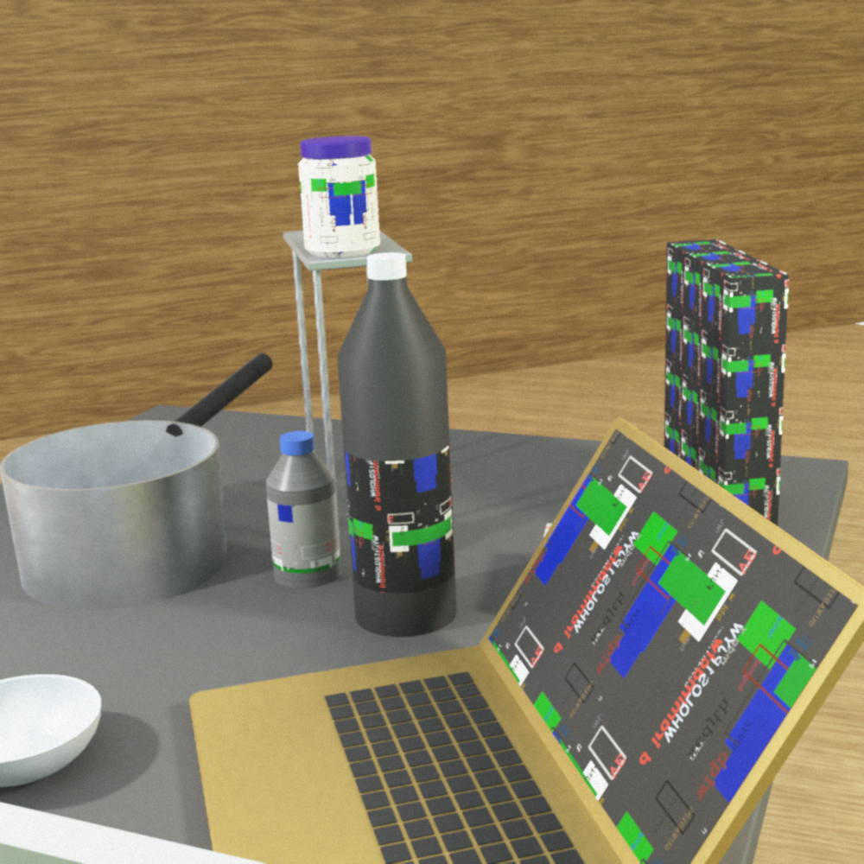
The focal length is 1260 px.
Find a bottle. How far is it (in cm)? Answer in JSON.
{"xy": [302, 516], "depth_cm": 112.5}
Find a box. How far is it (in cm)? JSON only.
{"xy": [726, 368], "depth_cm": 110.0}
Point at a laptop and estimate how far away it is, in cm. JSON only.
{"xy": [559, 698], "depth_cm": 86.9}
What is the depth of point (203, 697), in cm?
94.1
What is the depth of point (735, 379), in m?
1.100
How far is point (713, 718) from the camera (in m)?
0.724
